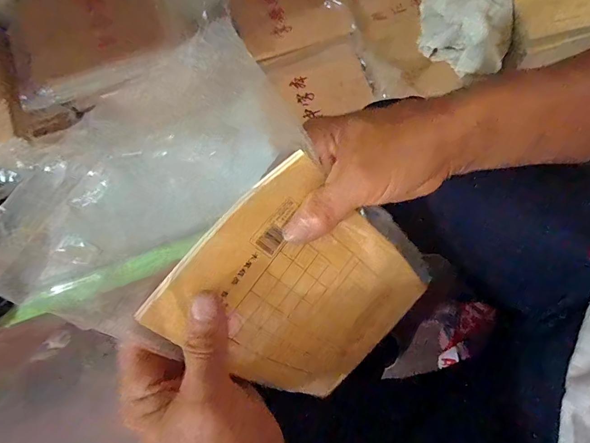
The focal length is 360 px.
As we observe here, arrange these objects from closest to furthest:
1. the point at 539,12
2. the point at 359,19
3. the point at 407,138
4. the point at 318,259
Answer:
the point at 407,138 → the point at 318,259 → the point at 539,12 → the point at 359,19

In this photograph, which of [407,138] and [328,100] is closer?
[407,138]

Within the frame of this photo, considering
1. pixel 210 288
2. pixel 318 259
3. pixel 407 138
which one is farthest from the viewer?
pixel 318 259

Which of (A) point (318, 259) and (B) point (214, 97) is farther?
(B) point (214, 97)

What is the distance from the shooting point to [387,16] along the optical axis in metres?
0.612

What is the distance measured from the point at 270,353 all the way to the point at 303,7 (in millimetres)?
582

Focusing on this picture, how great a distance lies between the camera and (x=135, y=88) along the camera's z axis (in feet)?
1.974

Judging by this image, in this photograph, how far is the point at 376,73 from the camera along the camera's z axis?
596 millimetres

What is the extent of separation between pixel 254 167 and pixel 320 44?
25.4 centimetres

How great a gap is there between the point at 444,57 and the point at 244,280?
1.775 feet

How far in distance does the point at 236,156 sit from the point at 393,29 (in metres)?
0.366

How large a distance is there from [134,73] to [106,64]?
1.48 inches

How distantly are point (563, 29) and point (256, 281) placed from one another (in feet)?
1.970

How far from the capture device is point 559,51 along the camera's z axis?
50.0 centimetres

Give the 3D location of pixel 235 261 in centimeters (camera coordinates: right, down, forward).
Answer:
(-3.4, 2.4, 21.3)

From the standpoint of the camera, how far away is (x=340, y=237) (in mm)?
235

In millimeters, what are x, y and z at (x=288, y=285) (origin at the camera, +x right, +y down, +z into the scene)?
(-3, 40, 224)

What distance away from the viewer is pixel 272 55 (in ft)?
1.987

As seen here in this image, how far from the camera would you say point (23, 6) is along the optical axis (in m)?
0.517

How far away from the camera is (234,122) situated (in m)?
0.673

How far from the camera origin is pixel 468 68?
1.809 feet

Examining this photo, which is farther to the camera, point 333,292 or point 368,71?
point 368,71

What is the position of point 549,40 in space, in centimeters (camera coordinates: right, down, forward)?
(38.3, -27.3, 49.9)
